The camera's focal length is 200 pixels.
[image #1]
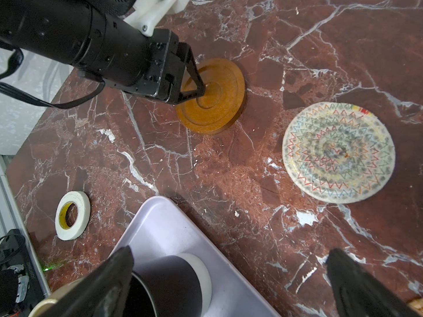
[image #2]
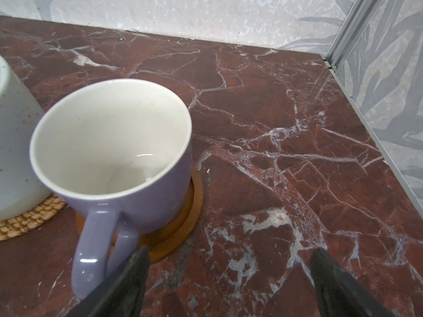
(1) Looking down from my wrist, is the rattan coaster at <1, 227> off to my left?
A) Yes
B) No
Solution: A) Yes
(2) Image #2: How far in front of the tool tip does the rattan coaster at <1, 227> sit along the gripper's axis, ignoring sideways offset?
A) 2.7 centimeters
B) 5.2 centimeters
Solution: B) 5.2 centimeters
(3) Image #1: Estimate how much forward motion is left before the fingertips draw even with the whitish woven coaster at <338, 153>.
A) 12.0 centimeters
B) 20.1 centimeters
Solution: A) 12.0 centimeters
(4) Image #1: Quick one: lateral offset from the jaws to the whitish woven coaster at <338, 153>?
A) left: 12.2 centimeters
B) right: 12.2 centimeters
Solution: B) right: 12.2 centimeters
